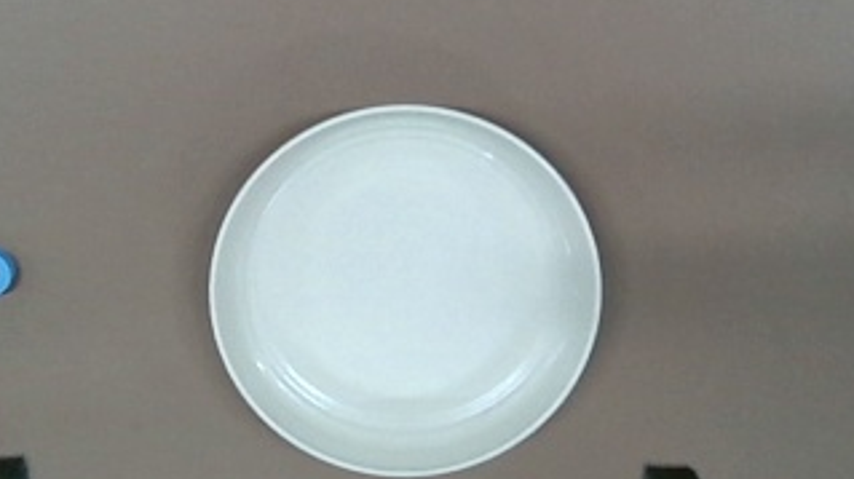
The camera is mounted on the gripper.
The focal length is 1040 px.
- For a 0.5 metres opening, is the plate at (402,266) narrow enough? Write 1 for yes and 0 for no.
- 1
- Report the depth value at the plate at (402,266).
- 0.542 metres
